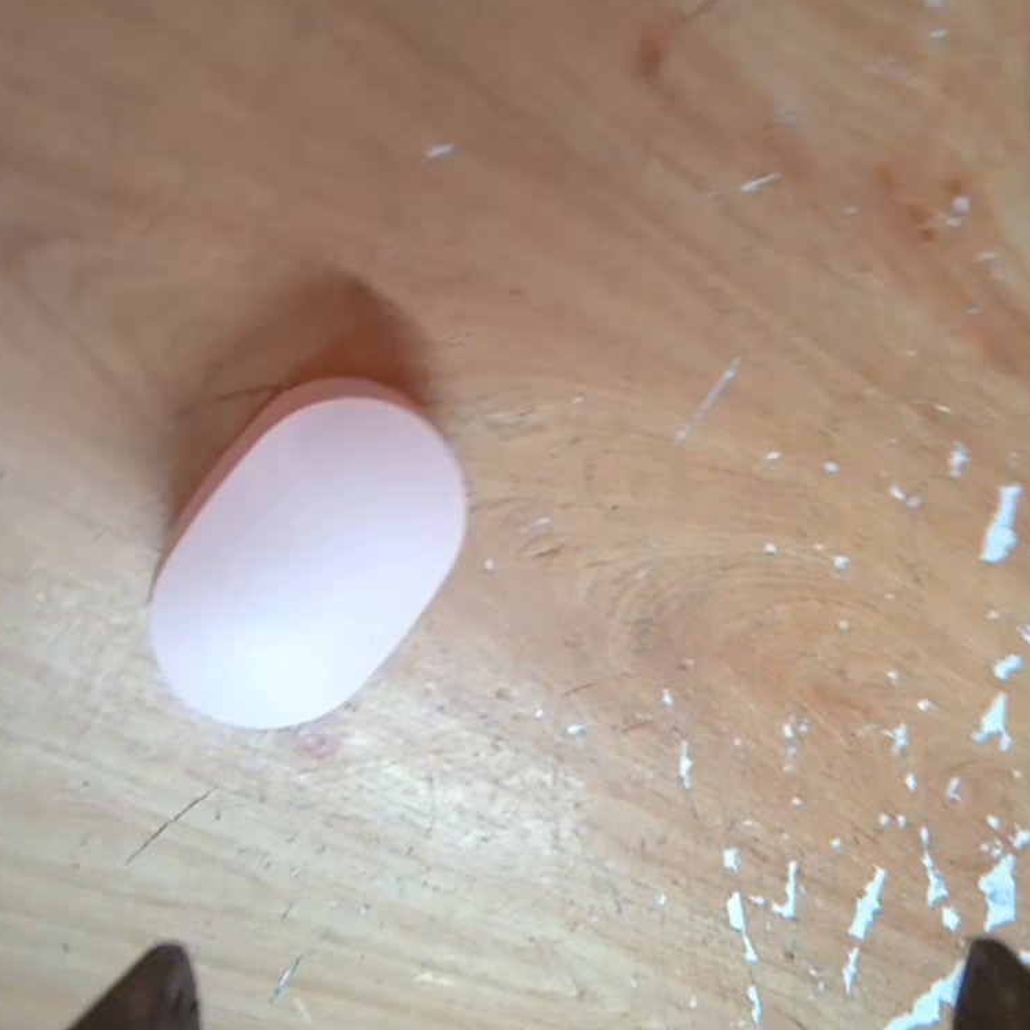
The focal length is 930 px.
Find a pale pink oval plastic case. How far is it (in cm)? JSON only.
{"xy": [320, 534], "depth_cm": 15.3}
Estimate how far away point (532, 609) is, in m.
0.198
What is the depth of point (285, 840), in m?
0.192
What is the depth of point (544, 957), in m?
0.223
